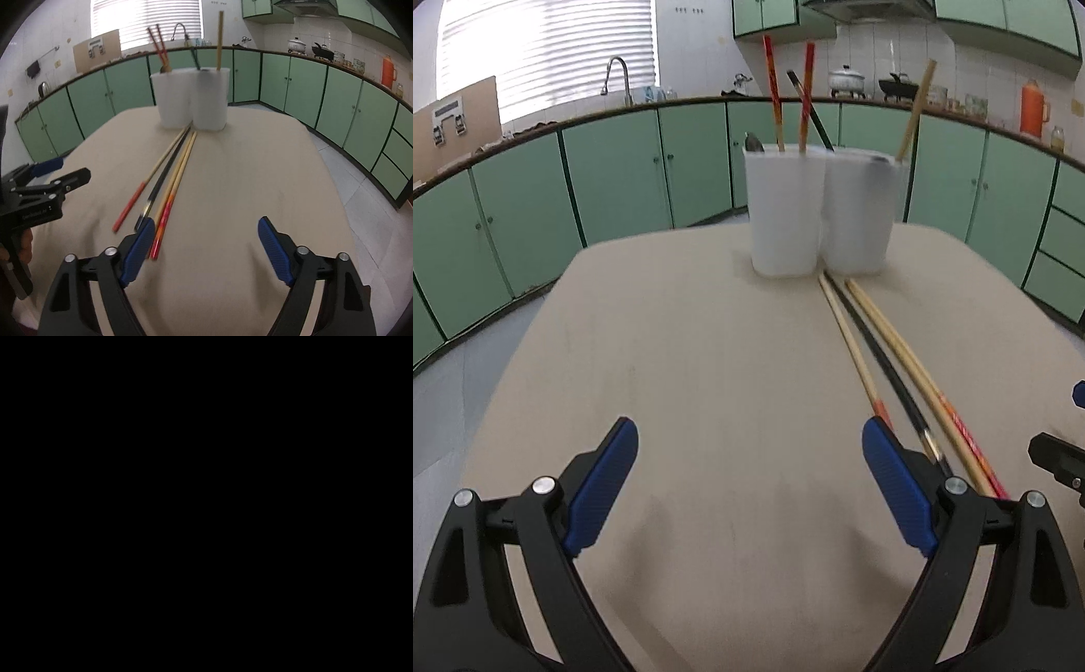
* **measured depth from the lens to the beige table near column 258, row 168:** 22.3 cm
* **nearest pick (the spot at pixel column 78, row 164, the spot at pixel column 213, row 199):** The spot at pixel column 213, row 199
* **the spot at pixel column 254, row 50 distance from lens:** 143.5 cm
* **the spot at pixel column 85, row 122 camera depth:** 123.4 cm
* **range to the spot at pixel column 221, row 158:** 24.3 cm
